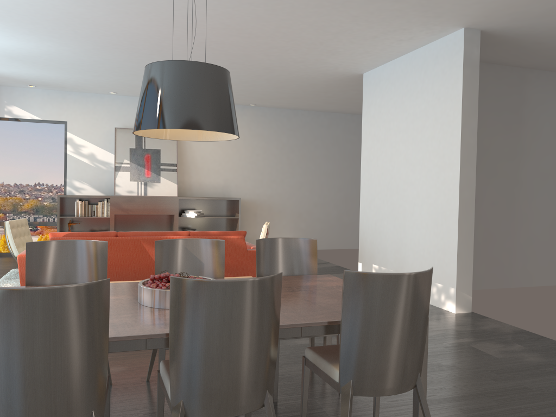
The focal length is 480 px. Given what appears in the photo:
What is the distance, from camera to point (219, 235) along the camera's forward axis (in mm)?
5371

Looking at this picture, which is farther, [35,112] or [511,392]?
[35,112]

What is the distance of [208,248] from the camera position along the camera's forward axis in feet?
11.1

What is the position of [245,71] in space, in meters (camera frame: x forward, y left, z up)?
(7.40, 0.50, 2.04)

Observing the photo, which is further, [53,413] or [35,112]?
[35,112]

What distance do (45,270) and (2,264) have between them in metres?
5.93

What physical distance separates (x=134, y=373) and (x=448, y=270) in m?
3.62

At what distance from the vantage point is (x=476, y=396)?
3154 millimetres

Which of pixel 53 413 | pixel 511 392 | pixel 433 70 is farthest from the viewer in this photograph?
pixel 433 70

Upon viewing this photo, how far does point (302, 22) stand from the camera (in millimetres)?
5213

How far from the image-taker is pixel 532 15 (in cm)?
487

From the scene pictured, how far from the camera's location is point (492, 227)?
6.77 meters

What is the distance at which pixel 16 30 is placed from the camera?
5695 mm

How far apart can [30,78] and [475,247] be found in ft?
25.1

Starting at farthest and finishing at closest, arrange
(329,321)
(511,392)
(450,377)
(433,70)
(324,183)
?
(324,183) > (433,70) > (450,377) > (511,392) > (329,321)

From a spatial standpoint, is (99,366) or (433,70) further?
(433,70)

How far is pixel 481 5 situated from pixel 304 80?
3.59 meters

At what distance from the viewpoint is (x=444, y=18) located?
500cm

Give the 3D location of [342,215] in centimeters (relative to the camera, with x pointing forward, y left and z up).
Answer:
(1121, -150, -27)

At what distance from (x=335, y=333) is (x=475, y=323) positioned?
3.25 meters

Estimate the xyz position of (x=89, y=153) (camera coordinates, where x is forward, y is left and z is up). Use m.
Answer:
(9.41, 3.68, 0.99)

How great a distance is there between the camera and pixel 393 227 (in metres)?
6.54

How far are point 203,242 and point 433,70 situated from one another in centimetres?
386
